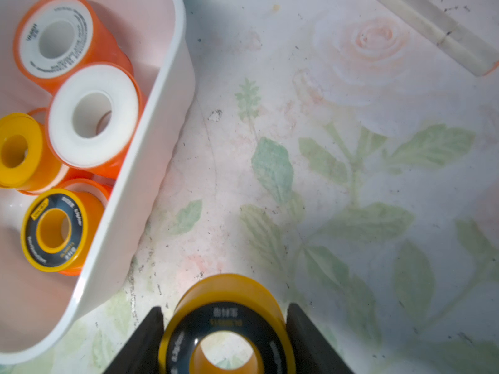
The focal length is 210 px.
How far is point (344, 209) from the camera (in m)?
0.16
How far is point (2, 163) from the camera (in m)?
0.16
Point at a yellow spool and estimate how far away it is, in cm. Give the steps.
Location: (224, 292)
Endpoints: (168, 323), (285, 323)
Size in pixels = 285 - 168 = 117 px
Physical size ≈ 4.1 cm
Distance = focal length × physical size / size in pixels = 210 × 4.1 / 117 = 7.4 cm
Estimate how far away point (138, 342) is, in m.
0.07
